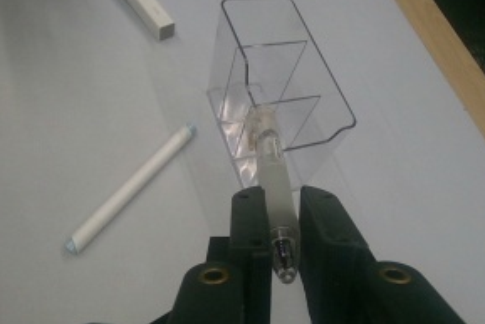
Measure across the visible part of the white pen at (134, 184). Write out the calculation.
True size ~ 14.5 cm
Edges: (69, 250), (193, 125)
Size in pixels = sqrt((193 - 69)**2 + (250 - 125)**2) = 176 px
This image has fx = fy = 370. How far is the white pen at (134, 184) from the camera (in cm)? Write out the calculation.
Depth = focal length * true size / size in pixels = 370 * 14.5 / 176 = 30.5 cm
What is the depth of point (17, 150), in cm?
29.3
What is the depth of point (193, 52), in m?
0.377
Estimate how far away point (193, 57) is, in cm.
37.4
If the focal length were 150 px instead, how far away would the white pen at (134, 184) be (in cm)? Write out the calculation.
Depth = focal length * true size / size in pixels = 150 * 14.5 / 176 = 12.4 cm
